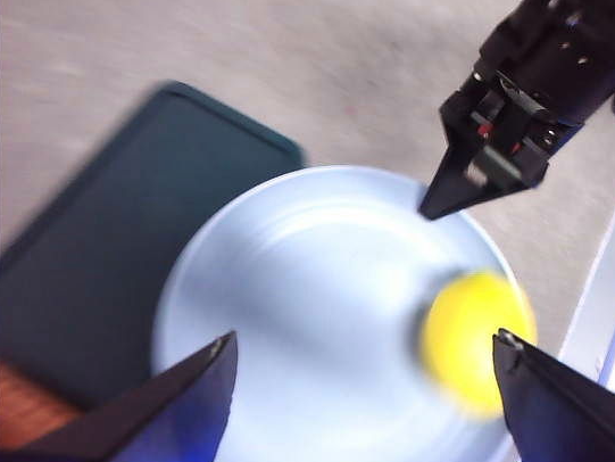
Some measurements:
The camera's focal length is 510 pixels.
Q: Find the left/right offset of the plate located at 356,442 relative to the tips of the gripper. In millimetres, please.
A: Lining my fingers up with the plate located at 356,442 takes a sideways move of 6 millimetres to the left.
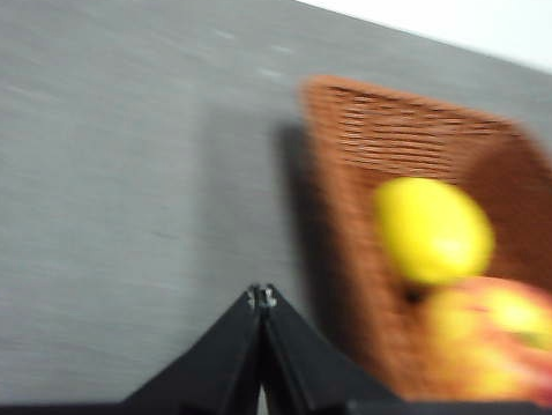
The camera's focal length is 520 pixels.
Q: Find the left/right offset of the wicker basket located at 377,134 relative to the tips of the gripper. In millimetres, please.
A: Lining my fingers up with the wicker basket takes a sideways move of 87 millimetres to the right.
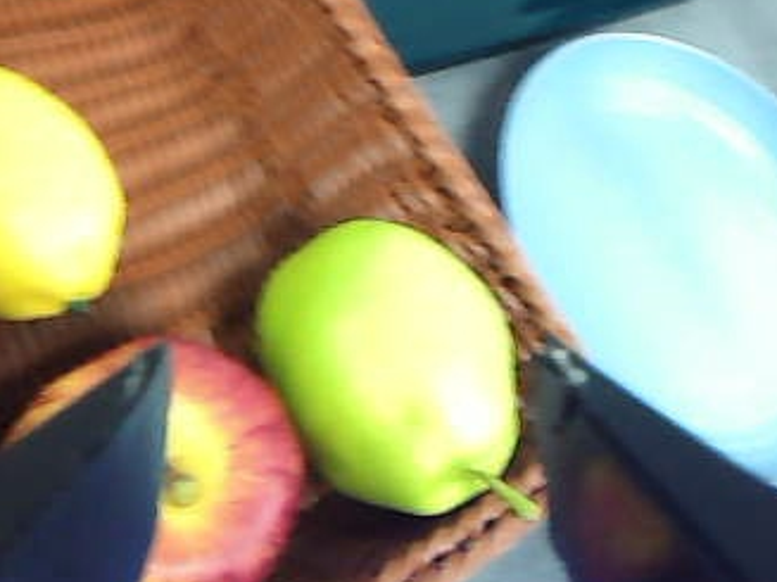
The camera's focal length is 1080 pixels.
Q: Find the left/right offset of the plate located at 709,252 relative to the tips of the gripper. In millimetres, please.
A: Lining my fingers up with the plate located at 709,252 takes a sideways move of 155 millimetres to the right.
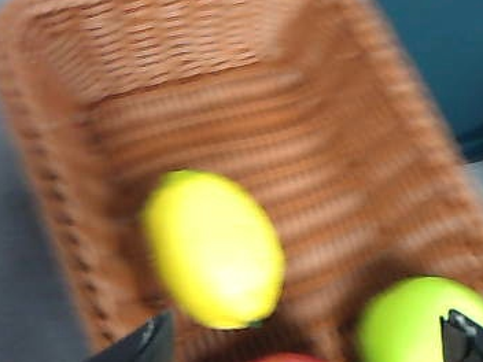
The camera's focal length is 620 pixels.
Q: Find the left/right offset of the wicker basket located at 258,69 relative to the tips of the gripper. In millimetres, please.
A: Lining my fingers up with the wicker basket takes a sideways move of 31 millimetres to the left.
